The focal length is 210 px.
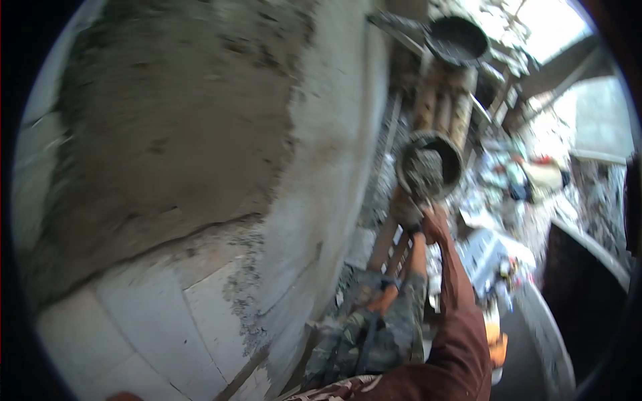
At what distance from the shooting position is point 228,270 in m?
0.53

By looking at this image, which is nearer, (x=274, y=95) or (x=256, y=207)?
(x=274, y=95)

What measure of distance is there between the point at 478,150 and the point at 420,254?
2114 millimetres

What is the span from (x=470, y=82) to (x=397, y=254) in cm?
93.3

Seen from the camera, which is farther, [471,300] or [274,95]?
[274,95]

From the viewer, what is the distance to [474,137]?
6.389 ft

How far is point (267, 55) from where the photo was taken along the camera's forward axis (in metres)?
0.36

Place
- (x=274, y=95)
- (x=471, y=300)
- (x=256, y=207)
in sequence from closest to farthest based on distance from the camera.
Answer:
(x=471, y=300) < (x=274, y=95) < (x=256, y=207)

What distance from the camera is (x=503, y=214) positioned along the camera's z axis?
196.1cm

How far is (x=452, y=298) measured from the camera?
1.186ft

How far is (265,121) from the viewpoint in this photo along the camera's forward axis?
0.47 metres

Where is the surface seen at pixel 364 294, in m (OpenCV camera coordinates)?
(0.234, 0.551, 1.156)

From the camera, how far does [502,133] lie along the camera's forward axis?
1.68 metres

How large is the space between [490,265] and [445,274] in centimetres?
187.0

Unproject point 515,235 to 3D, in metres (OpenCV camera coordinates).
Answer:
(2.689, 0.446, 1.960)

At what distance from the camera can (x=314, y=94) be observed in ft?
2.11

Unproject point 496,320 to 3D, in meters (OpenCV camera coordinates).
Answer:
(2.259, 1.557, 1.678)

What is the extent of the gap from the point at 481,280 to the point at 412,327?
1957 mm

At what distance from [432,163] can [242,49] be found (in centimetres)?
60.7

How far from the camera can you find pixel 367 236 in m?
2.75

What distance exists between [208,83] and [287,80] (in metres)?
0.27

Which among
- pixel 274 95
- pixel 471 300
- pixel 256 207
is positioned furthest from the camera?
pixel 256 207
